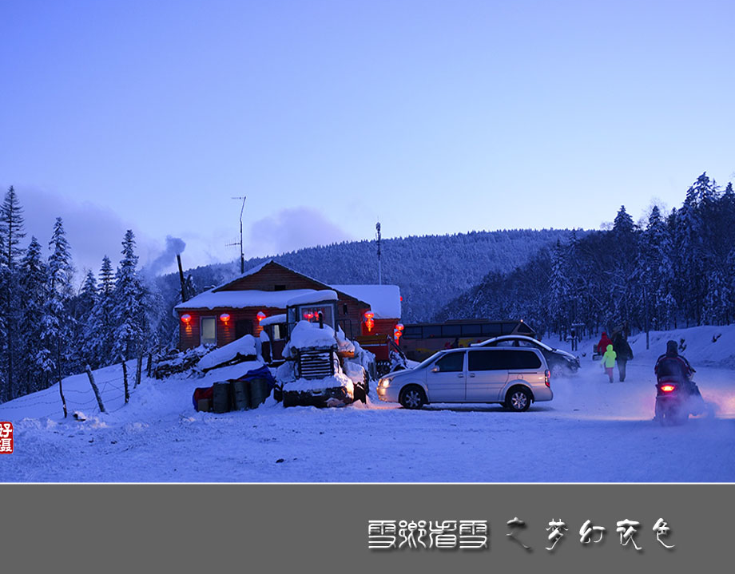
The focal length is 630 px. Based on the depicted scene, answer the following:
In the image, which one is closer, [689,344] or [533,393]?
[533,393]

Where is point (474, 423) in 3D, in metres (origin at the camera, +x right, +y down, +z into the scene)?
(2.27, 2.91, 13.50)

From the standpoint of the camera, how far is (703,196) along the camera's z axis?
59999mm

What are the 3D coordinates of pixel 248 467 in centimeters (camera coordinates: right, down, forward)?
(-183, 276, 961)

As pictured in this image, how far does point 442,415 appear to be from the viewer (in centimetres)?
1468

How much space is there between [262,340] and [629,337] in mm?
42381

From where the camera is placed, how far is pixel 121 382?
26942 mm

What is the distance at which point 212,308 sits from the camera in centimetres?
3771

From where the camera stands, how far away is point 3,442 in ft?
35.7

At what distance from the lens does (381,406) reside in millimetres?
17659

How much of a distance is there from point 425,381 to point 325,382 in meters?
2.63

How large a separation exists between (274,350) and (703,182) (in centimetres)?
5079

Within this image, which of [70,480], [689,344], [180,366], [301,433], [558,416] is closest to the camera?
[70,480]

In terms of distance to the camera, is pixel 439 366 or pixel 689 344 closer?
pixel 439 366

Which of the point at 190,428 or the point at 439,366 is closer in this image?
the point at 190,428

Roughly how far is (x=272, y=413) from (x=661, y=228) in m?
62.5

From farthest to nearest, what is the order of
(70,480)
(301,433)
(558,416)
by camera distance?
(558,416) → (301,433) → (70,480)

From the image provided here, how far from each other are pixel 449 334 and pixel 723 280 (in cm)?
2905

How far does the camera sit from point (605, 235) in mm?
68531

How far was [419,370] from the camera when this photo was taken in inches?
653

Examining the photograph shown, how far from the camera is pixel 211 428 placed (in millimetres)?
13391

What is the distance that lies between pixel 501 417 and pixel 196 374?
15204mm

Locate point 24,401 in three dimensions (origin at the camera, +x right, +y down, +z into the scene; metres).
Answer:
(-12.83, 4.27, 23.26)
